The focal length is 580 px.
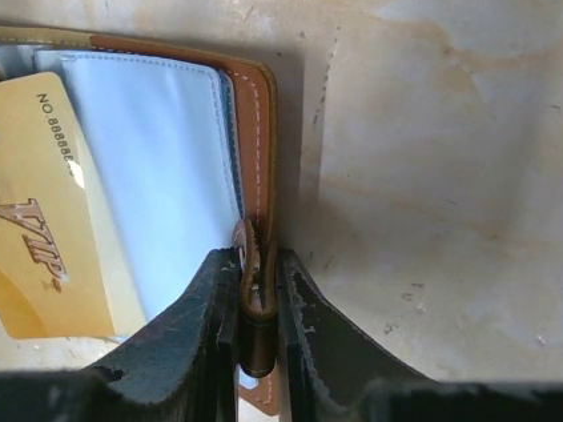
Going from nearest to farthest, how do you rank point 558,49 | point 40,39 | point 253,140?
point 558,49 → point 253,140 → point 40,39

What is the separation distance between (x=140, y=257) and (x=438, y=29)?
10.2cm

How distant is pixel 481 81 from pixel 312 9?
38mm

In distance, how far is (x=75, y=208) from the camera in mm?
164

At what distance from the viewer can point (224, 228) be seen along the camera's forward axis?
14.6 cm

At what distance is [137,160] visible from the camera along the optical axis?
0.489 feet

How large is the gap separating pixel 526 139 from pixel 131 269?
0.11 m

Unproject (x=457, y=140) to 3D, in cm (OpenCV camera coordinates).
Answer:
(3.7, -1.5, 12.0)

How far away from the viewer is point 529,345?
132mm

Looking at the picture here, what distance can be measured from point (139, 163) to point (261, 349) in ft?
0.19

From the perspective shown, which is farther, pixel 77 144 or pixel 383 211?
pixel 77 144

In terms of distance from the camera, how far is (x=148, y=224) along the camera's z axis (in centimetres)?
15.8

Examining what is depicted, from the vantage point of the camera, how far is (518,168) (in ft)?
0.38

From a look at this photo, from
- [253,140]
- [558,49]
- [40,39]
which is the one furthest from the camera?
[40,39]

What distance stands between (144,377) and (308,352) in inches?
0.94

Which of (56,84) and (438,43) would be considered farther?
(56,84)

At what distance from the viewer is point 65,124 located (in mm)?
152

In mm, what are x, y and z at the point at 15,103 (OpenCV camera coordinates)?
(-71, -29, 150)

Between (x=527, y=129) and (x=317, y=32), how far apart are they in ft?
0.16

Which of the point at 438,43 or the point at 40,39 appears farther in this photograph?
the point at 40,39

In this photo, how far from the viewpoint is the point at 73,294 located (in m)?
0.18

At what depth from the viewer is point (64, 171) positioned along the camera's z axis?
15.9cm

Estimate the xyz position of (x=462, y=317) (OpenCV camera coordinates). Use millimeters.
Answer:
(42, 25, 137)
